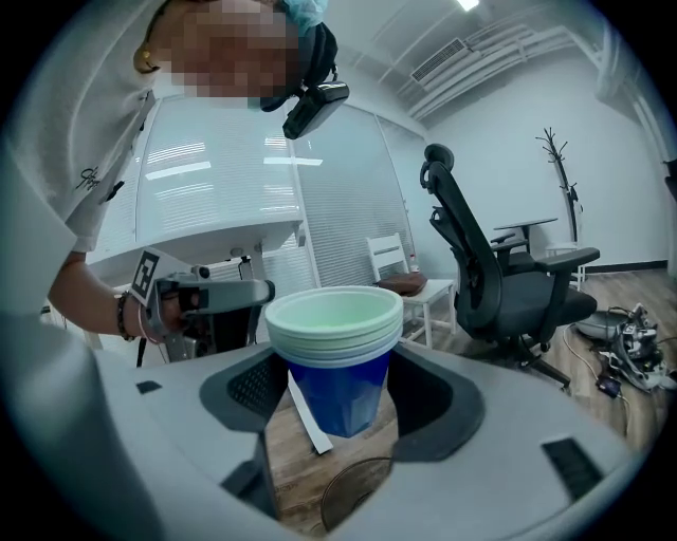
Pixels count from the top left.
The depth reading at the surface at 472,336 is 0.526 m.
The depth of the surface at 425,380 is 0.062 m.
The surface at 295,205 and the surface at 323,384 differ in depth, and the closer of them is the surface at 323,384.
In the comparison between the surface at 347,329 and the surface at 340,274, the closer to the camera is the surface at 347,329.
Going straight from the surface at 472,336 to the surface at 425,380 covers 0.742 m.
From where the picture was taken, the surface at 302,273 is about 1.057 m away.
